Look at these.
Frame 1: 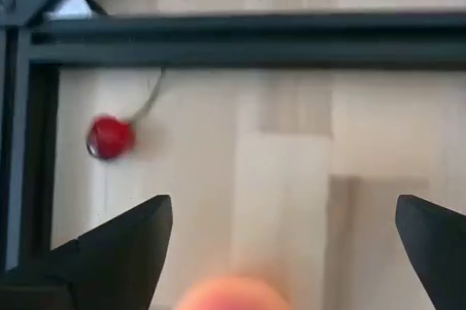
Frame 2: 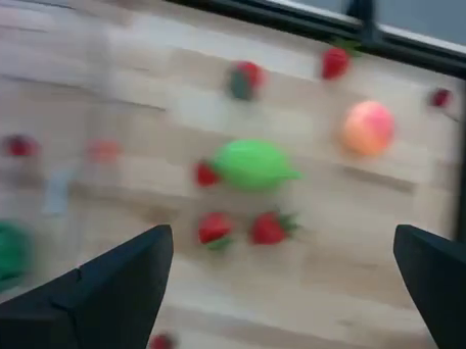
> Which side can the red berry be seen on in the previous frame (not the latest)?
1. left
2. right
1
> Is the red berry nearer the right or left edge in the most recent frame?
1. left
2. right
2
